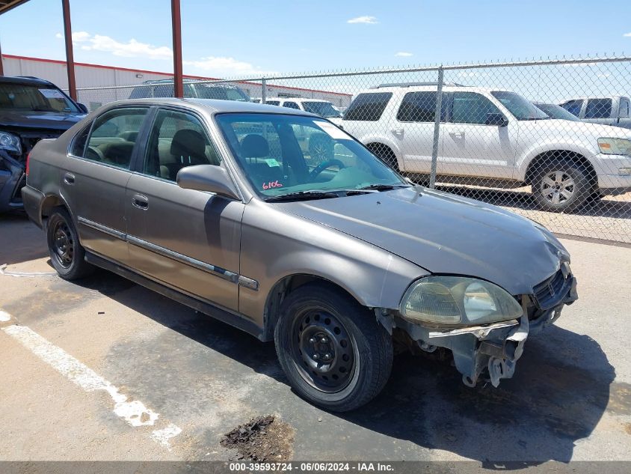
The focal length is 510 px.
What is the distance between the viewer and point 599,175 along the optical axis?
746 centimetres

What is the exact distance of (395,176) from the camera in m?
4.04

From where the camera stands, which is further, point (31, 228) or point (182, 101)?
point (31, 228)

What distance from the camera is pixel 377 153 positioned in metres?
9.38

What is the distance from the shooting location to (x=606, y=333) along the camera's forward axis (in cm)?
389

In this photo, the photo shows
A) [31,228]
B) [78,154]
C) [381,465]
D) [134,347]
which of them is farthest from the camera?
[31,228]

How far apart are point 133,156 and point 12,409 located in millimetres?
1892

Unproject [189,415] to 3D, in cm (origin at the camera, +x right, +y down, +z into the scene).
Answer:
(-68, 96, 274)

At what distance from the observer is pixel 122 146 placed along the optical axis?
401 cm

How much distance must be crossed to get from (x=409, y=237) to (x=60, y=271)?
3.58 m

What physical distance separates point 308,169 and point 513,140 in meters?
5.56

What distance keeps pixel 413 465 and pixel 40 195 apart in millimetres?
4009

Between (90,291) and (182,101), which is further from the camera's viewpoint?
(90,291)

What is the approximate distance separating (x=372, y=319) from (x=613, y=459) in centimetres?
134

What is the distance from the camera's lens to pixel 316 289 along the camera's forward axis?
268cm

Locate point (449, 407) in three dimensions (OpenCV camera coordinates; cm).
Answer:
(76, 97, 288)

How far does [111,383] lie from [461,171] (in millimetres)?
6963

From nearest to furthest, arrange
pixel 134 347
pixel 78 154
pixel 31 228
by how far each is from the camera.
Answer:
1. pixel 134 347
2. pixel 78 154
3. pixel 31 228

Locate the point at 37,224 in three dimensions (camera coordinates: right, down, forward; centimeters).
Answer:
(-264, -12, 483)

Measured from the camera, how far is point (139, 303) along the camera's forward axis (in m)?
4.32

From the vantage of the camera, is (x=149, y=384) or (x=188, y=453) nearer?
(x=188, y=453)

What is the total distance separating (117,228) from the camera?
389 centimetres

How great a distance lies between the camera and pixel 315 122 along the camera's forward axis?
13.5 feet
